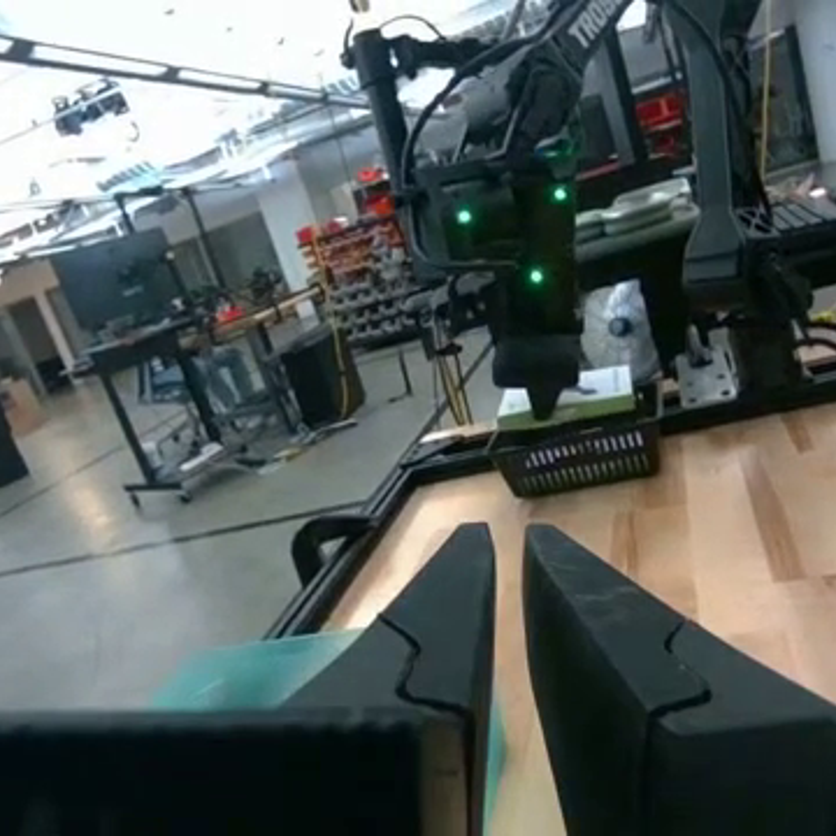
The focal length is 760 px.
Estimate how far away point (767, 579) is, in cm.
44.2
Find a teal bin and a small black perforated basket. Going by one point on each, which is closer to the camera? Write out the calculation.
Teal bin: at (238, 676), depth: about 41.1 cm
Small black perforated basket: at (600, 451), depth: about 62.9 cm
Compare the depths: 41.1 < 62.9
Answer: teal bin
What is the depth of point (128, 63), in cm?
427.1
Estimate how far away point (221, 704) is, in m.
0.40
